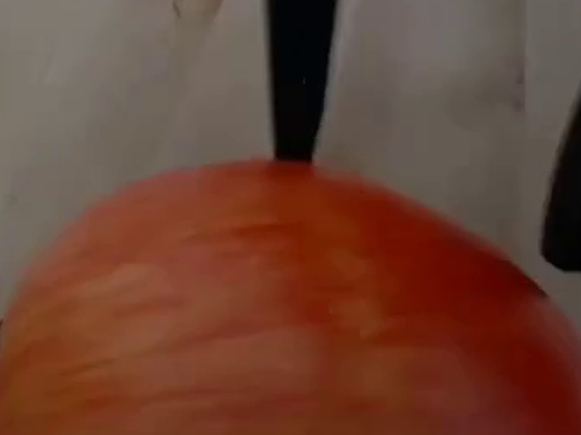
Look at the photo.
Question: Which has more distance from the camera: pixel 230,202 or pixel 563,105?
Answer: Pixel 563,105

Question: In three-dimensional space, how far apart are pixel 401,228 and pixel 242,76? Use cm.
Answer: 10.8 cm

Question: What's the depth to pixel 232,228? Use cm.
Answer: 6.6 cm

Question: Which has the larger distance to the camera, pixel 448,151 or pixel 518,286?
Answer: Pixel 448,151

